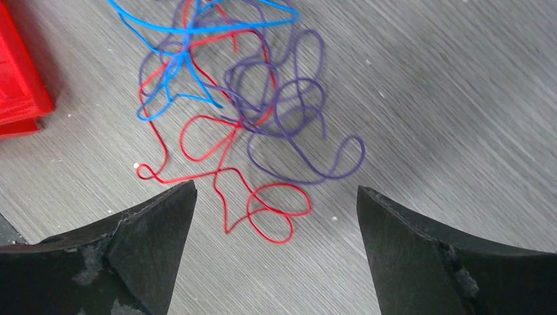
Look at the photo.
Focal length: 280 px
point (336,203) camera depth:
203 mm
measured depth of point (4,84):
215 mm
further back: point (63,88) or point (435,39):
point (63,88)
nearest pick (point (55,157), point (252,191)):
point (252,191)
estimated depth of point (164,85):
219 mm
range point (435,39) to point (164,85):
188 mm
